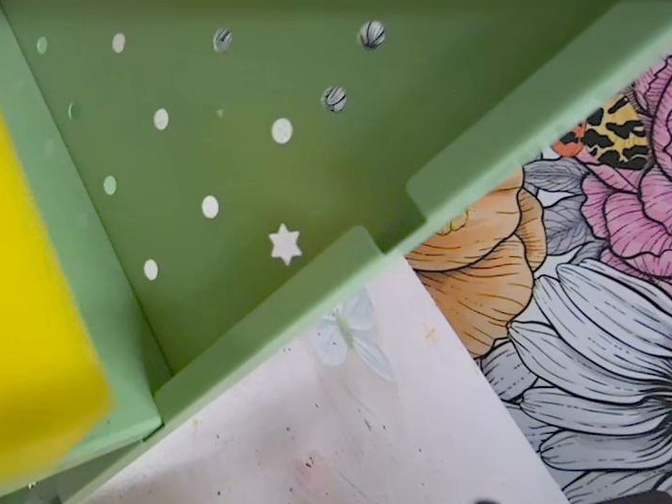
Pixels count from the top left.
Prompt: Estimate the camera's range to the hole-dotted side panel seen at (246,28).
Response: 16.3 cm.

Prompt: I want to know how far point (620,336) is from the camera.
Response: 68.1 cm.

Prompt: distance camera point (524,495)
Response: 58.2 cm.

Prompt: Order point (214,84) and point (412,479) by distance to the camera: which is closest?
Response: Point (214,84).

